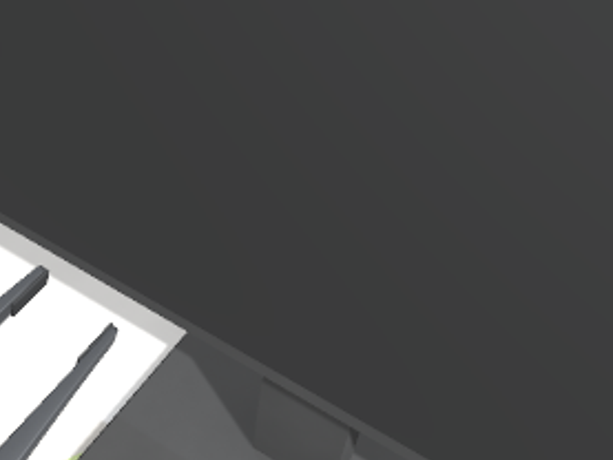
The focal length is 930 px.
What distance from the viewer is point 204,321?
483 mm

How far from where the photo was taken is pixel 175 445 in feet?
1.844

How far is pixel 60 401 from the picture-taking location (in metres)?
0.288

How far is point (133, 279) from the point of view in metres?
0.494

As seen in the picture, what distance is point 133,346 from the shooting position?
0.617 m

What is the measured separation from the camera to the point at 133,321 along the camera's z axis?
0.630 meters

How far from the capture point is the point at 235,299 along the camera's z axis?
17.90 inches

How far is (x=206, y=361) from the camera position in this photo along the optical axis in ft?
1.982
